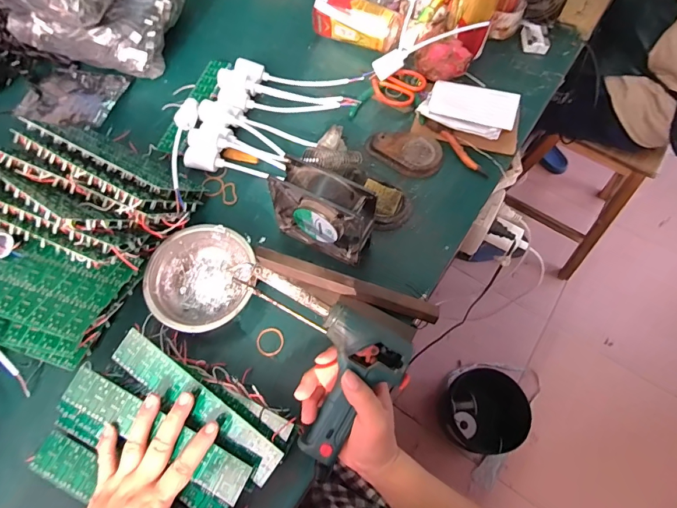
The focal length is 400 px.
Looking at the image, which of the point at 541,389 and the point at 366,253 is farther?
the point at 541,389

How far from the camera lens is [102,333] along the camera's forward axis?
47.4 cm

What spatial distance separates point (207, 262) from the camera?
20.18 inches

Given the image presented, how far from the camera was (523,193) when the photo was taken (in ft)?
4.900

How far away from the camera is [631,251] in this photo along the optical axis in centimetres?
142.1

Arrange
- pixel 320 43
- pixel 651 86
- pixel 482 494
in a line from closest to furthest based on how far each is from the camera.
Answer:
pixel 320 43 → pixel 651 86 → pixel 482 494

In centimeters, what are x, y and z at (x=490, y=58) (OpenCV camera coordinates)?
(27.3, -35.0, 72.0)

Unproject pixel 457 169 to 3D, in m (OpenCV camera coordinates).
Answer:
(0.179, -0.127, 0.604)

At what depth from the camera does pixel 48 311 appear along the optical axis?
41.6 cm

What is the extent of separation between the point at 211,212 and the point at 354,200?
0.226 meters

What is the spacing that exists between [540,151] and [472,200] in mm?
659

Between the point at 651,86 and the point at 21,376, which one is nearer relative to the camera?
the point at 21,376

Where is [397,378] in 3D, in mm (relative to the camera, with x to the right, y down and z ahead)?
(54, 114, 367)

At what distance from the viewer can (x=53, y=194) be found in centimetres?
45.3

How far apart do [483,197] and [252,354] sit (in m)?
0.385

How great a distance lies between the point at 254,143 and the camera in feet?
2.068

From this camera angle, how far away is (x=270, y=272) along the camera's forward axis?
0.383m

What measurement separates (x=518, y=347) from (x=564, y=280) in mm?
309

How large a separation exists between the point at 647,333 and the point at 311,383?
1.356m

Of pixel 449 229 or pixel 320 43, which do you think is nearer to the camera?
pixel 449 229

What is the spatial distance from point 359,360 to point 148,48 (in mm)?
598

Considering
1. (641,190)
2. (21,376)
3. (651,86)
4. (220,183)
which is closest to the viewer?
(21,376)

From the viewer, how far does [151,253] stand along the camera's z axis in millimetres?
486
